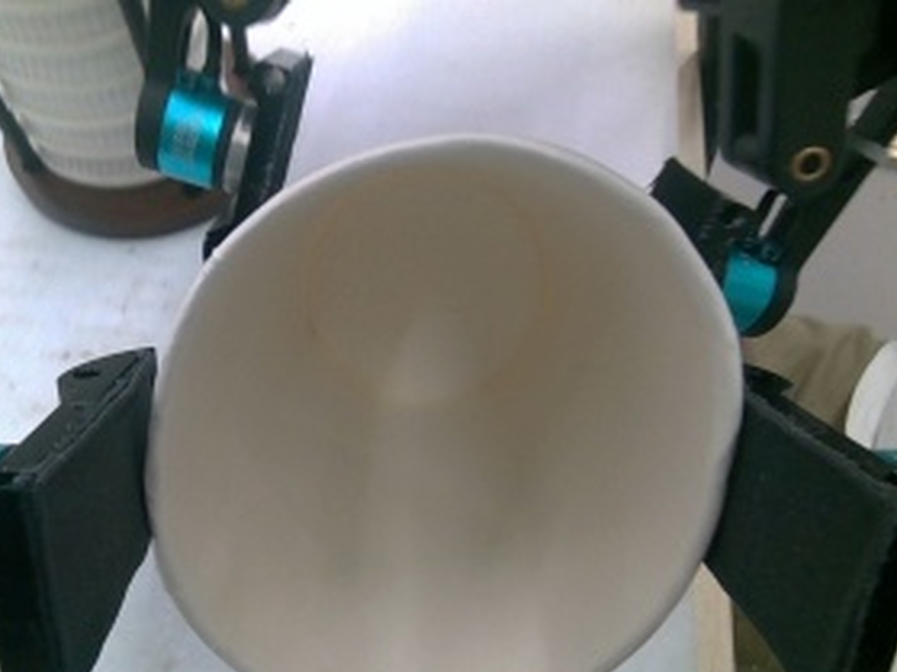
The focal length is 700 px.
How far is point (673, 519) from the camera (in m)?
0.09
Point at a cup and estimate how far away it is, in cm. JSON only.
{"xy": [448, 426], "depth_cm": 13.9}
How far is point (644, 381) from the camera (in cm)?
9.5
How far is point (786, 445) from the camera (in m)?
0.08
